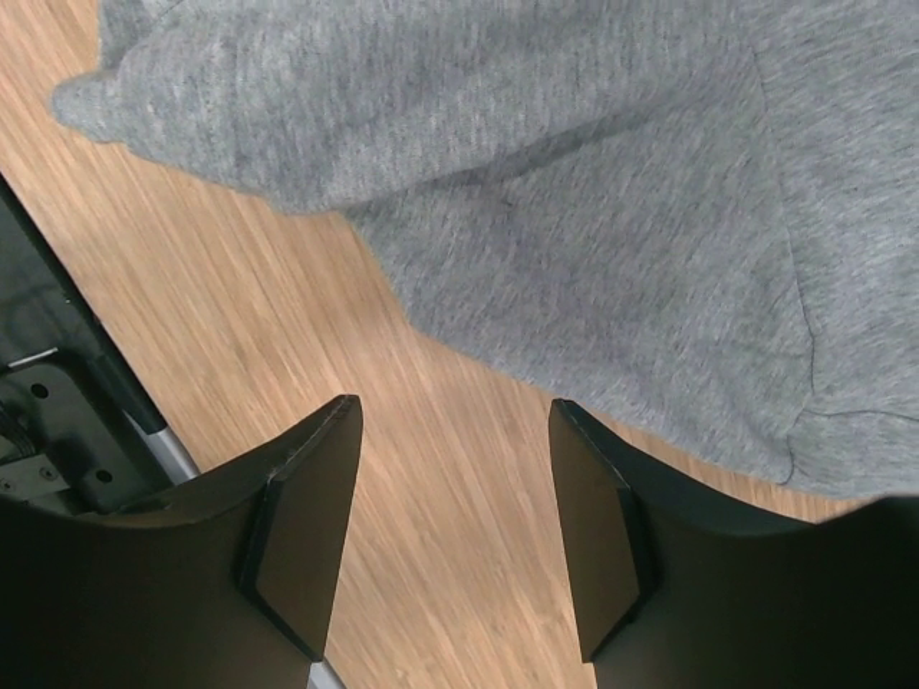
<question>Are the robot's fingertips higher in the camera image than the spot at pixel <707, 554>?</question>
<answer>yes</answer>
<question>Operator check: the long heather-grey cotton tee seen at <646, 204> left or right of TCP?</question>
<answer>right</answer>
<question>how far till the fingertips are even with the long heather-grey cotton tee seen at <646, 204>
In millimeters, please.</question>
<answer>64 mm</answer>
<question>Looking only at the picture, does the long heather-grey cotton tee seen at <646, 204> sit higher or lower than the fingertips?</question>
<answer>higher</answer>
